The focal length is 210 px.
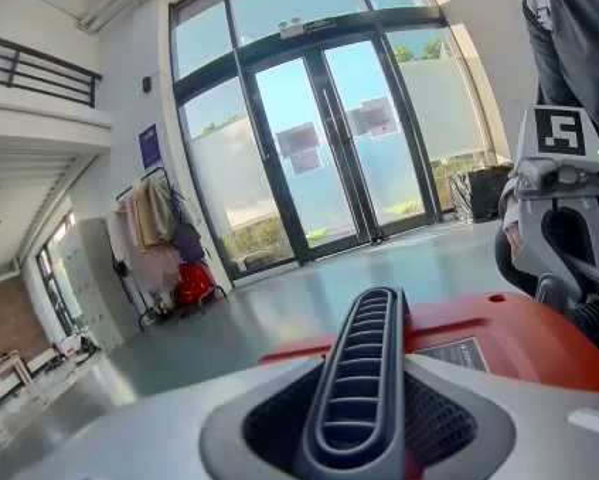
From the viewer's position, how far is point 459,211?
71.23 inches

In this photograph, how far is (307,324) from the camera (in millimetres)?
1077

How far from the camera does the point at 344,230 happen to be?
2.28 meters

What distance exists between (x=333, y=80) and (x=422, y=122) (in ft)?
3.54

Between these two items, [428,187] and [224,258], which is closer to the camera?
[428,187]

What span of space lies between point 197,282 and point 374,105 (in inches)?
99.77

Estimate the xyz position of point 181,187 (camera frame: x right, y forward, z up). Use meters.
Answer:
(-1.275, 2.274, 0.558)

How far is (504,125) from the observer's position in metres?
1.39

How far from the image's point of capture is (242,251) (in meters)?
2.59

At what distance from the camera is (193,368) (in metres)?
1.05

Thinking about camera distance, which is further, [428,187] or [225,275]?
[225,275]

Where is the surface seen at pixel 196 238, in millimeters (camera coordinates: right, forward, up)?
(-993, 2070, 20)

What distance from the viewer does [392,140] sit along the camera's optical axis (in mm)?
2018

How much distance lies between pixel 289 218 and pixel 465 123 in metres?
2.29

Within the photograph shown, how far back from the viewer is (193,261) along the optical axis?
81.05 inches

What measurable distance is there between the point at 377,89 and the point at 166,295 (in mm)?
3058

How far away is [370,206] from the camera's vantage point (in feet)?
7.11

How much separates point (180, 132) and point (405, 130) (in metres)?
2.59

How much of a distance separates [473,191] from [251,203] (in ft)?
7.53

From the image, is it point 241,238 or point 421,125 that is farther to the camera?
point 241,238

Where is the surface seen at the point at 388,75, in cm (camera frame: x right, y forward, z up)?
(85.6, 189.0, 183.2)
